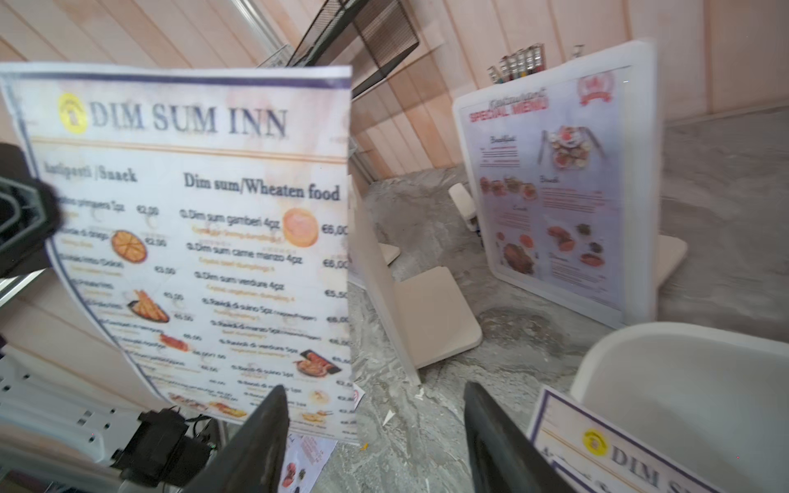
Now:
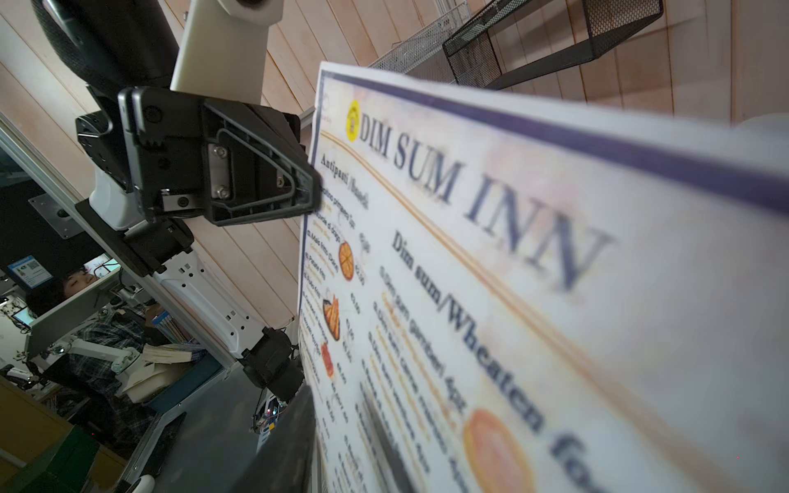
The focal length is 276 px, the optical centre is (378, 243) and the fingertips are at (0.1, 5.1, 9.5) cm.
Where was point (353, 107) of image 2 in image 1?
[67, 100]
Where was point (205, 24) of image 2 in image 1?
out of view
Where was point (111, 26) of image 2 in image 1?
out of view
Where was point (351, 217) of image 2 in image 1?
[114, 203]
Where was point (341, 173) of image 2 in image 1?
[76, 170]
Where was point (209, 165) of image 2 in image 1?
out of view
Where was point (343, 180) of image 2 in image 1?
[83, 175]
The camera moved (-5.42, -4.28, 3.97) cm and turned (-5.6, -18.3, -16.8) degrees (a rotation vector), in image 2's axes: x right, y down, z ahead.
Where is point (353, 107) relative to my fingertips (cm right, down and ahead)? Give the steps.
Same point in image 1: (67, 100)
Lens distortion: small
Corrected for the turn = (67, 100) rotated by (5.6, 18.3, 16.8) degrees = (250, 42)
Parallax in x = 250 - 353 = -103 px
Pixels from centre = 250 - 378 = -128 px
Depth = (focal length * move right - pixels from centre * move ahead) / parallax = (276 * (-5.42) - (-128) * 3.97) / (-103) = (-1495.92 - (-508.16)) / (-103) = -987.76 / (-103) = 9.6 cm
Right of the camera: about -0.9 cm
Down from the camera: about -4.4 cm
Offset = (right, down, depth) - fingertips = (-0.9, -4.4, 9.6) - (0.1, 5.1, 9.5) = (-1.0, -9.5, 0.1) cm
Between the fingers? no
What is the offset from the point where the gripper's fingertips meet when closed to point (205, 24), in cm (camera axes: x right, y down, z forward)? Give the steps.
Same point in image 1: out of view, so can't triangulate
Depth: about 14.3 cm
Right of the camera: about -9.0 cm
Down from the camera: about -10.6 cm
Offset = (right, down, depth) - fingertips = (-9.0, -10.6, 14.3) - (0.1, 5.1, 9.5) = (-9.1, -15.7, 4.8) cm
Between the fingers? no
